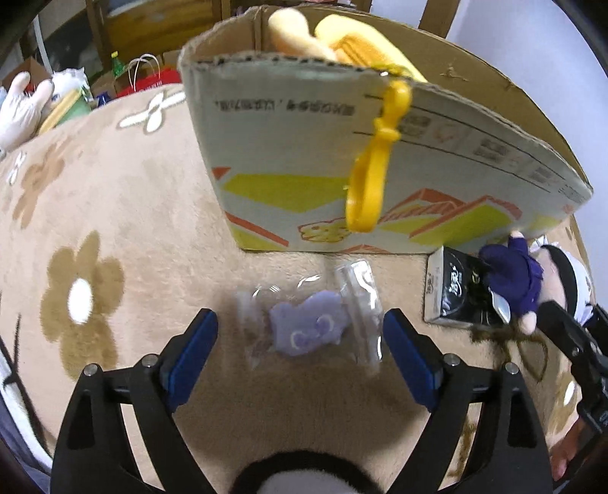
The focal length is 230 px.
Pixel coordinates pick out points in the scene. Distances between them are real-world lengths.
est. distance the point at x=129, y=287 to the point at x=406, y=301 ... 18 centimeters
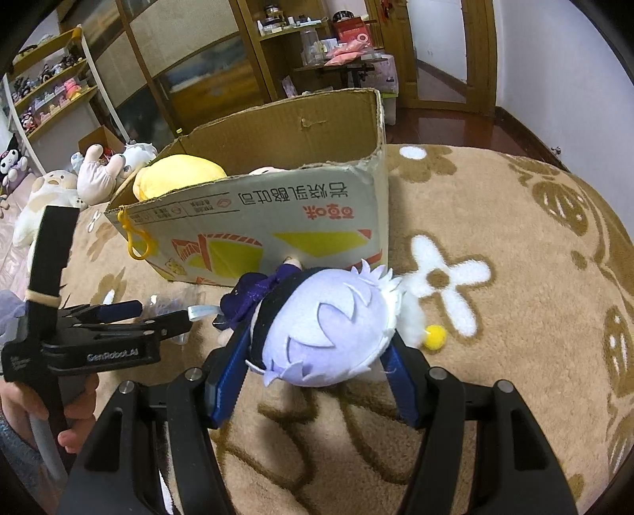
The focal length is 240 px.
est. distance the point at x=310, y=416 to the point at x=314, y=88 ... 150 centimeters
